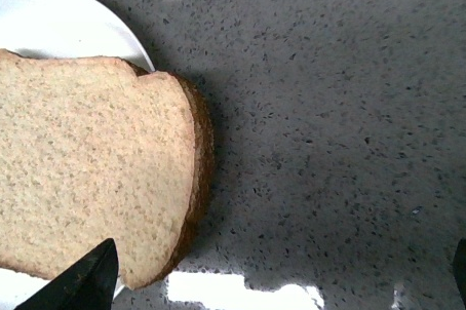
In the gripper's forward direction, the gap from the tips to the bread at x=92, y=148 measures 8.8 centimeters.
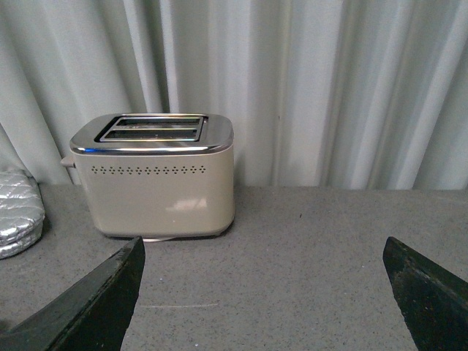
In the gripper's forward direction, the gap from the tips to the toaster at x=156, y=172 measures 30.2 centimeters.
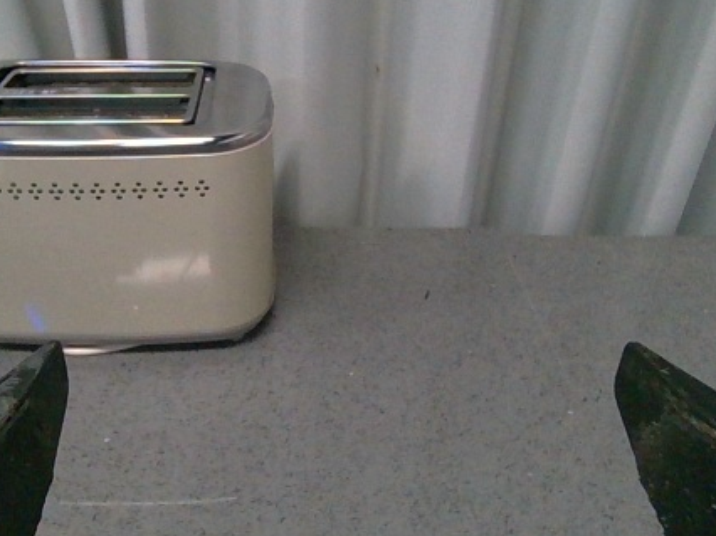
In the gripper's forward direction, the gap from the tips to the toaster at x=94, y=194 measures 30.2 centimeters.
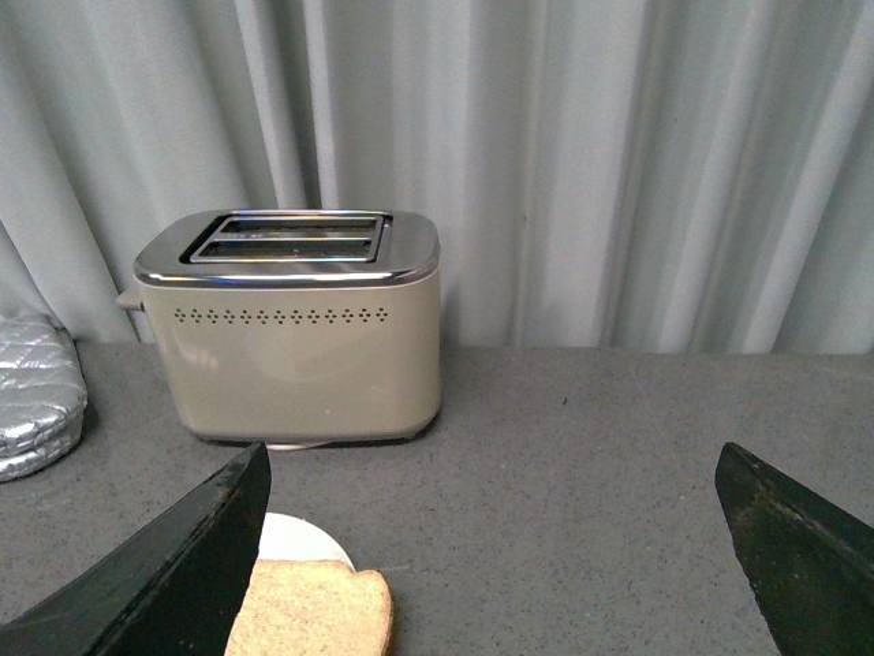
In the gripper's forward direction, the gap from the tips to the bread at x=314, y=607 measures 13.7 centimeters.
